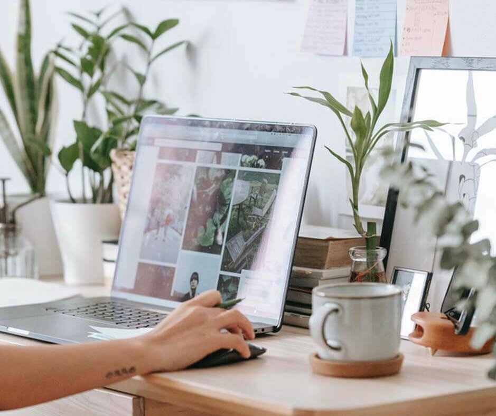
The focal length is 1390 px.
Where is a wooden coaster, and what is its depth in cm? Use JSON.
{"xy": [355, 367], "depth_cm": 157.7}
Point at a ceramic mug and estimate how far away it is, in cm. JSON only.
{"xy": [356, 321], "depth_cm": 158.0}
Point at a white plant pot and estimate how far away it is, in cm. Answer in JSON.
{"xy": [84, 238], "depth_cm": 236.5}
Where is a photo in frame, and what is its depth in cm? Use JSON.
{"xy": [411, 294], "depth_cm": 184.4}
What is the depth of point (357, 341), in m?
1.582
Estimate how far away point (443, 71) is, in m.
1.877
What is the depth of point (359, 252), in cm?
181.6
